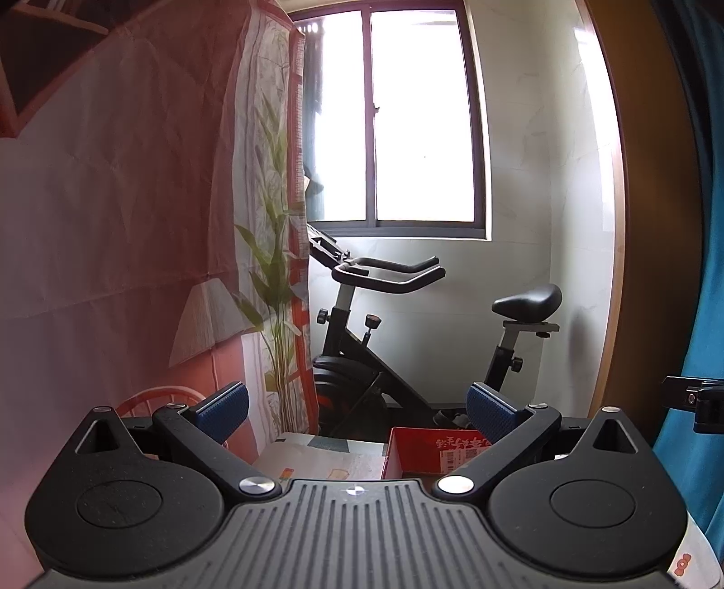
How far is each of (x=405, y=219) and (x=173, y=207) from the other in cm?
114.6

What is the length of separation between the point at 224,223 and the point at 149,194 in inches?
7.83

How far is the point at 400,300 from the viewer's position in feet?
4.475

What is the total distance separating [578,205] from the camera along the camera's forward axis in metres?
0.904

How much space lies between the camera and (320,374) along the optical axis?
45.94 inches

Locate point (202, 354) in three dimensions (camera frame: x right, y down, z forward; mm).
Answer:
(-263, 86, 532)

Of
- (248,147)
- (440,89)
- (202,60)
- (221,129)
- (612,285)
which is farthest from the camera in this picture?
(440,89)

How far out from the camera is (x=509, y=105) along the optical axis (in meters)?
1.105

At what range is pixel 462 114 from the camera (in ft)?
4.219

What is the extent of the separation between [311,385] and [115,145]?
0.884 metres

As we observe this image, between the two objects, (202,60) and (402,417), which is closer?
(202,60)

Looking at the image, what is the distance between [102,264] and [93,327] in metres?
0.076

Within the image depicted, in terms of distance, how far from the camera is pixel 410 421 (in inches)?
44.98

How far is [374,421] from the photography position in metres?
1.154

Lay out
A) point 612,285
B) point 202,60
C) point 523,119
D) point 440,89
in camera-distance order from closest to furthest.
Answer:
point 202,60, point 612,285, point 523,119, point 440,89

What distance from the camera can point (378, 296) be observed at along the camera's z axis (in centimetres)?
138.0

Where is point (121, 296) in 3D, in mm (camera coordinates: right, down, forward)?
(-297, -9, 354)

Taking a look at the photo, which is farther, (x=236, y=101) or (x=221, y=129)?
(x=236, y=101)

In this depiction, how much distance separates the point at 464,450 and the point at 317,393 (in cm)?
67.0

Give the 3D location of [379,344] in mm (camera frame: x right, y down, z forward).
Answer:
(96, 168, 1418)

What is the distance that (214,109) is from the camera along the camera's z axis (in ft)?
1.631

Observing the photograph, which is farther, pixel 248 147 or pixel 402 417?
pixel 402 417

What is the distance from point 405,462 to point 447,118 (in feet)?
4.472
